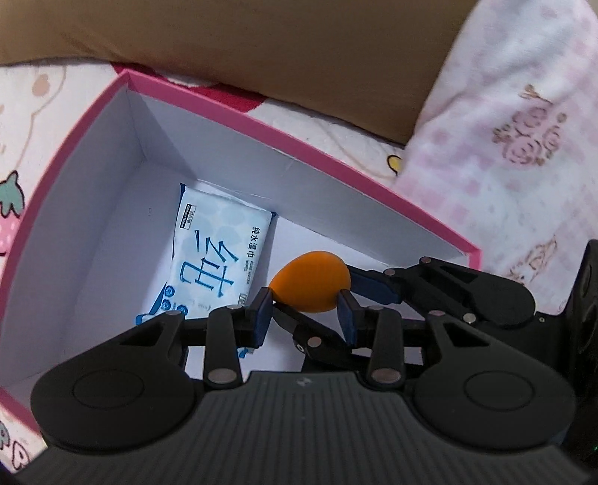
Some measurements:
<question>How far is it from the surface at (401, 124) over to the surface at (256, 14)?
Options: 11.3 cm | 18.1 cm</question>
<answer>18.1 cm</answer>
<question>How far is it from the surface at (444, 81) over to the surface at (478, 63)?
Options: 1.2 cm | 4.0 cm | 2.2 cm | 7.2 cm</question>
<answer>4.0 cm</answer>
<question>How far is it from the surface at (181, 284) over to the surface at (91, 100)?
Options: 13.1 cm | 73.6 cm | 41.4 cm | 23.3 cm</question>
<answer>23.3 cm</answer>
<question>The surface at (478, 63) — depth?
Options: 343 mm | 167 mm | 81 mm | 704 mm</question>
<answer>167 mm</answer>
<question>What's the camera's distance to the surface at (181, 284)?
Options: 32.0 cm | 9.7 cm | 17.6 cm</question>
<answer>17.6 cm</answer>
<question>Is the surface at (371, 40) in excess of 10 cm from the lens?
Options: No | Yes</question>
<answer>Yes</answer>
